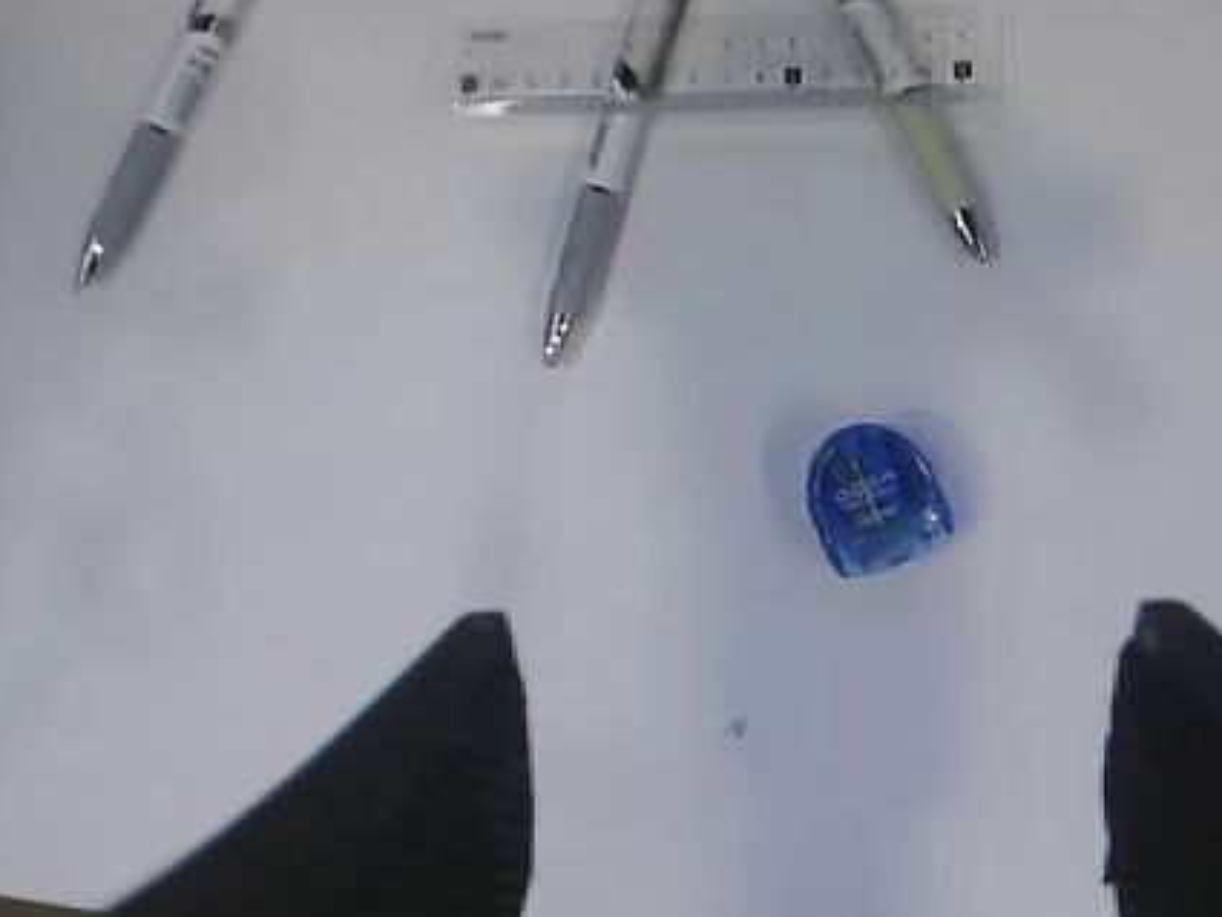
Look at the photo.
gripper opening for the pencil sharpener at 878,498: 36mm
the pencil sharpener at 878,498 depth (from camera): 385mm
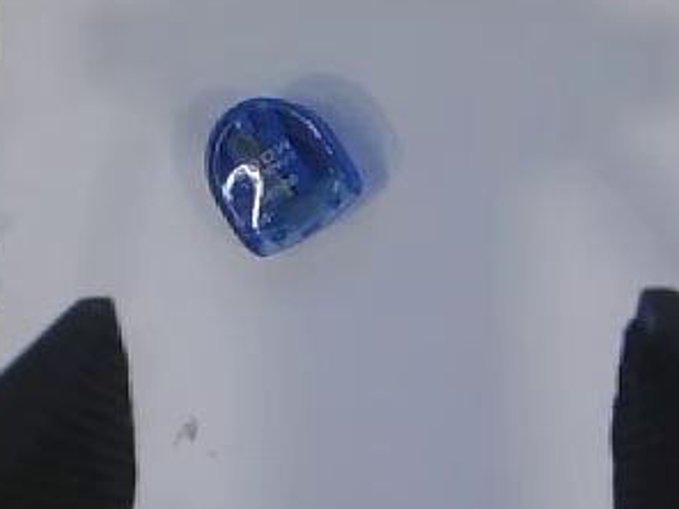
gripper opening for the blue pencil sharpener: 36mm
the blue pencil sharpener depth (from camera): 303mm
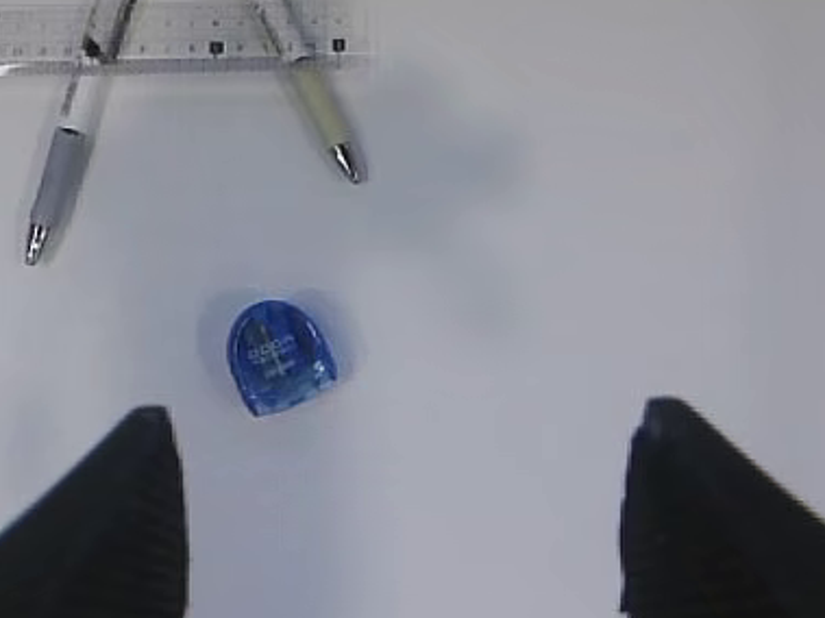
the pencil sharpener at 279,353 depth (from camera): 399mm
